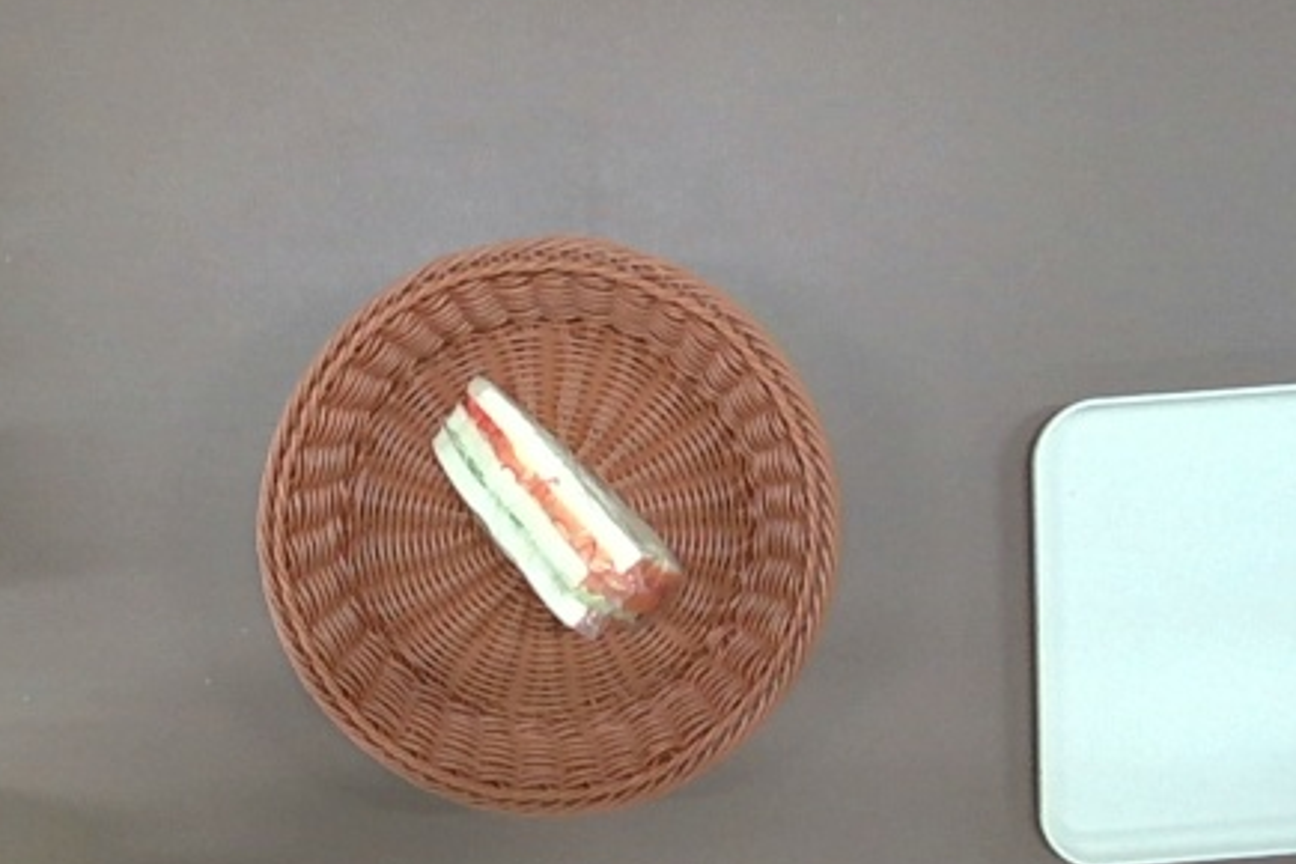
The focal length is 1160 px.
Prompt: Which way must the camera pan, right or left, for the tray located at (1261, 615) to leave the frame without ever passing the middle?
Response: Left.

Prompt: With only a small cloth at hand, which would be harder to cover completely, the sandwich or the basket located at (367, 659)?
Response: The basket.

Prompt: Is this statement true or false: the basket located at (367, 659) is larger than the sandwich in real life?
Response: True.

